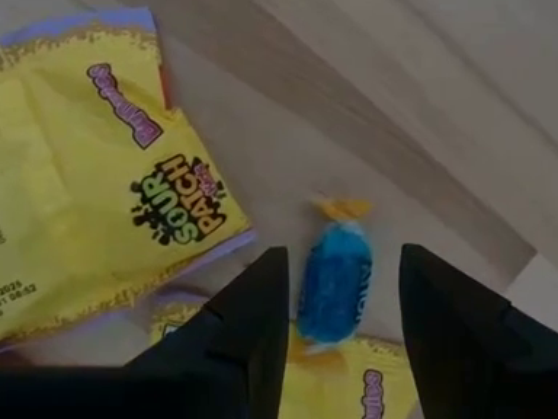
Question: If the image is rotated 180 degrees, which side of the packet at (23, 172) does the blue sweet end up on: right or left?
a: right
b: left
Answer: b

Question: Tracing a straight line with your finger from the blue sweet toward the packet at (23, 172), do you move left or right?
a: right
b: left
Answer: b

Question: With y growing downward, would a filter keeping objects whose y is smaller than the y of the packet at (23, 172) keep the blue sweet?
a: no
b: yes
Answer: a

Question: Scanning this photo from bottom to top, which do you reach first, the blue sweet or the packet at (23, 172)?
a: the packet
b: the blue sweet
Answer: b

